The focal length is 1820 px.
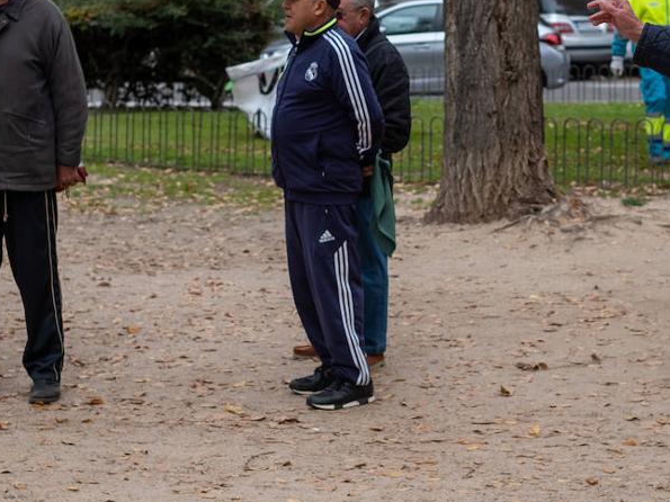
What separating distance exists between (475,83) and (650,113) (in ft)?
12.7

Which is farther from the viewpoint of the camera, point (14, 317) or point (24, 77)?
point (14, 317)

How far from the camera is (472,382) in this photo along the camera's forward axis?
8.60 meters

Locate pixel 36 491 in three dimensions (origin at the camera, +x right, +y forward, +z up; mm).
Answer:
(-1088, 6768, -877)

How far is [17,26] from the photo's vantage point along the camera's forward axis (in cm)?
797

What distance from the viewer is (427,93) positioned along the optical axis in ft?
83.7

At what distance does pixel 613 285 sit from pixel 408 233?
7.24 feet

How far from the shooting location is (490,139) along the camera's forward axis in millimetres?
12750

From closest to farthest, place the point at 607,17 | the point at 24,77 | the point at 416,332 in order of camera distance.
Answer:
the point at 607,17 < the point at 24,77 < the point at 416,332

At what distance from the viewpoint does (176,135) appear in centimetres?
1830

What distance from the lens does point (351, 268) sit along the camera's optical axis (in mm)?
7975

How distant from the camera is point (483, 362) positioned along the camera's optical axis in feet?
29.6

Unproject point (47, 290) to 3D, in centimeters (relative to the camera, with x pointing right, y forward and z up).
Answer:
(-127, 818, -18)

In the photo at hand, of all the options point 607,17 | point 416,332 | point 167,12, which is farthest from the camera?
point 167,12

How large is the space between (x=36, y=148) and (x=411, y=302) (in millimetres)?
3211

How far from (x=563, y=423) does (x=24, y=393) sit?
8.04 ft

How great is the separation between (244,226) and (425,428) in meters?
5.89

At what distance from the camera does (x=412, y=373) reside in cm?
881

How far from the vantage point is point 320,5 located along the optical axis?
7.80 metres

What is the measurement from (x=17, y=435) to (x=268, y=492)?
1.38 m

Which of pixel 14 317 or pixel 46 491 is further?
pixel 14 317

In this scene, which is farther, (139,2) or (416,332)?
(139,2)

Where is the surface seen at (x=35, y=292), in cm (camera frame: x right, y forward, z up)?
(-132, 816, -18)
